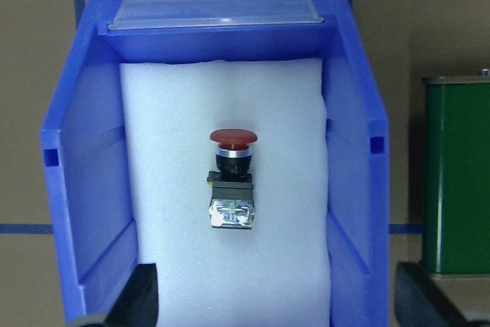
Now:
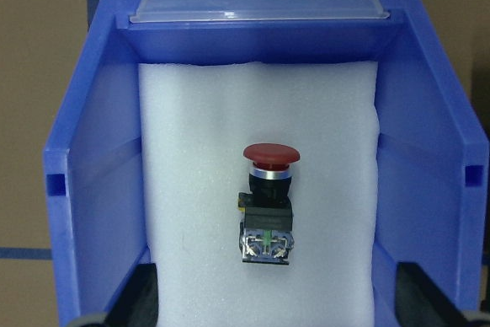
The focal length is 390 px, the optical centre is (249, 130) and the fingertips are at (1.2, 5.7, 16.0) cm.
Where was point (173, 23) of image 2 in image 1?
[144, 29]
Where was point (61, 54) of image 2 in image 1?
[56, 56]
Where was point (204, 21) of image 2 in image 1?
[170, 27]
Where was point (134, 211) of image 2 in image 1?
[120, 187]
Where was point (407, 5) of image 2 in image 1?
[337, 11]
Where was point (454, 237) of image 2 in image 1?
[367, 196]
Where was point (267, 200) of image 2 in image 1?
[230, 175]
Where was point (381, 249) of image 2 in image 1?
[332, 217]
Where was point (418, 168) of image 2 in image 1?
[347, 145]
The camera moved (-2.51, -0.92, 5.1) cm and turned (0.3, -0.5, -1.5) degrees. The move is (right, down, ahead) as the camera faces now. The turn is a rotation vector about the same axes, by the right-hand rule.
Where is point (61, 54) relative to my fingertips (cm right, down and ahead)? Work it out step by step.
In image 1: (56, 56)
Lens distortion: small
Corrected for the turn = (56, 56) rotated by (-0.3, 0.5, 1.5) degrees = (62, 53)
Parallax in x = 62 - 61 = 1 px, too small to triangulate
Depth ~ 30.6 cm
Right of the camera = (x - centre x) * depth / focal length = (61 - 249) * 30.6 / 390 = -14.8 cm
Down from the camera = (y - centre y) * depth / focal length = (54 - 130) * 30.6 / 390 = -6.0 cm
From the fingertips = (right, down, depth) - fingertips = (-14.8, -6.0, 30.6) - (1.2, 5.7, 16.0) = (-16.0, -11.7, 14.6) cm
Is that point where the fingertips would close? no
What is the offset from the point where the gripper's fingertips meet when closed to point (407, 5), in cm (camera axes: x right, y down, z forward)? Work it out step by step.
In image 1: (337, 11)
Lens distortion: small
Corrected for the turn = (337, 11) rotated by (-0.3, 0.5, 1.5) degrees = (344, 15)
Parallax in x = 344 - 407 = -63 px
Pixels from centre = 344 - 249 = 95 px
Depth = (focal length * move right - pixels from centre * move ahead) / parallax = (390 * (-2.51) - 95 * 5.1) / (-63) = (-978.9 - 484.5) / (-63) = -1463.4 / (-63) = 23.2 cm
Right of the camera = (x - centre x) * depth / focal length = (407 - 249) * 23.2 / 390 = 9.4 cm
Down from the camera = (y - centre y) * depth / focal length = (5 - 130) * 23.2 / 390 = -7.4 cm
From the fingertips = (right, down, depth) - fingertips = (9.4, -7.4, 23.2) - (1.2, 5.7, 16.0) = (8.2, -13.1, 7.2) cm
Is that point where the fingertips would close? no
